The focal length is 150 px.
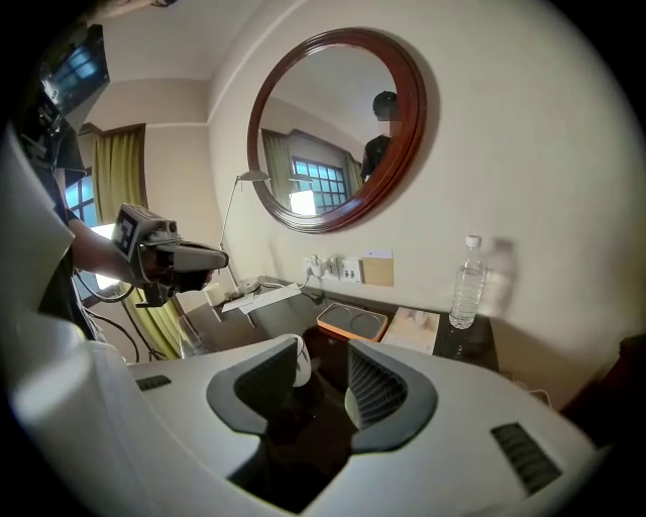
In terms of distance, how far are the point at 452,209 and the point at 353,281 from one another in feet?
1.209

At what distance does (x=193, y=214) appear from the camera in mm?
1017

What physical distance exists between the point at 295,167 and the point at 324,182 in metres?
0.165

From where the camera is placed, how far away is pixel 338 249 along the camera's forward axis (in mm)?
534

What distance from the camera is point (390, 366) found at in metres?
0.066

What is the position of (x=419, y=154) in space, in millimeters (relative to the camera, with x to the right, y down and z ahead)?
(223, -255, 286)

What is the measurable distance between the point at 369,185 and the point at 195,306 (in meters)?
1.527

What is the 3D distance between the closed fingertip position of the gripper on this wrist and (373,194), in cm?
37.1

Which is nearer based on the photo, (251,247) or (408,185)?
(408,185)

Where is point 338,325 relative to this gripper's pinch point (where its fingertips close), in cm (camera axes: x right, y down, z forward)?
(4.0, 11.8, 28.1)

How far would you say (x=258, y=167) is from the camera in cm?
65.7

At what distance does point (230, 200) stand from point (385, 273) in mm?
673

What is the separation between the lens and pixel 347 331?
359 mm

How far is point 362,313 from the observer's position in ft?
1.359

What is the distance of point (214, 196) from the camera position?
3.719 ft

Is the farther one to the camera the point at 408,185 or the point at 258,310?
the point at 258,310

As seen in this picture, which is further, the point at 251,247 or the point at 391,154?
the point at 251,247

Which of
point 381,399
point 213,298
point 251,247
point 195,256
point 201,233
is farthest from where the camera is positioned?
point 201,233

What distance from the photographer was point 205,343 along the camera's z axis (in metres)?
0.393

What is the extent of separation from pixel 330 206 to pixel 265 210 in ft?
1.386

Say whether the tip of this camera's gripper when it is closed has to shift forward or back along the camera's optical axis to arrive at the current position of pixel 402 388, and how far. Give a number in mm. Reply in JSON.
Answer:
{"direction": "back", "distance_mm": 54}

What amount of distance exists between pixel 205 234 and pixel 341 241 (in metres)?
1.269

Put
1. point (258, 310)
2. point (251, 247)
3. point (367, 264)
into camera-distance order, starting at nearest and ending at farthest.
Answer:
point (367, 264), point (258, 310), point (251, 247)

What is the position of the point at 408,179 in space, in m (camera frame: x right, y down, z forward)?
(0.204, -0.205, 0.325)

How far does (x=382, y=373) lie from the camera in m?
0.068

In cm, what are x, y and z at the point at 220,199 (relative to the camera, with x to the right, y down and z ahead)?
(-91.5, -54.0, 110.9)

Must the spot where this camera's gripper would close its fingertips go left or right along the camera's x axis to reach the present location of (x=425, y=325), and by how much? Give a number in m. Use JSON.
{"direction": "right", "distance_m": 0.247}
